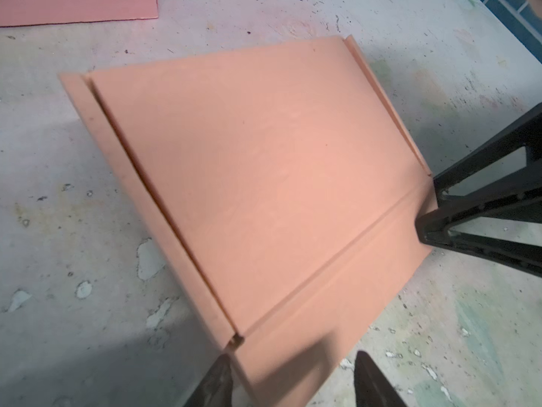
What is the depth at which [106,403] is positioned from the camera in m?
0.107

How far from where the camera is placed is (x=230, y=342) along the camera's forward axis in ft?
0.286

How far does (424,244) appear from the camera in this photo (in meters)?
0.140

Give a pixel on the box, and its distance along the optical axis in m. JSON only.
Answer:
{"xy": [252, 175], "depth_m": 0.111}

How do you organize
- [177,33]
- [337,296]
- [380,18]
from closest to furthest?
[337,296], [177,33], [380,18]

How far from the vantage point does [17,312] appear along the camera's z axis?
4.56 inches

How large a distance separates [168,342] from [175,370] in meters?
0.012

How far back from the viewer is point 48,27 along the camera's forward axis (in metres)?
0.188

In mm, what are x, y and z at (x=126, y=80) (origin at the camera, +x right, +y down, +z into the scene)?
(-52, -42, 99)

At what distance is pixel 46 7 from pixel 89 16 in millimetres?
22

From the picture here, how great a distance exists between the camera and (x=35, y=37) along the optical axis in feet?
0.597

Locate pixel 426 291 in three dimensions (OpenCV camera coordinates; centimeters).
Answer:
(10.8, 5.7, 16.2)

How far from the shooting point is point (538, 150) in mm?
129

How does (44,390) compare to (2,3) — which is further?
(2,3)

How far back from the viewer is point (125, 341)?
11.8 centimetres

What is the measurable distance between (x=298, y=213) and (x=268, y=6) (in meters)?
0.244

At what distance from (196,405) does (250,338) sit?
0.96 inches

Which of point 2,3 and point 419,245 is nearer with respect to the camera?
point 419,245
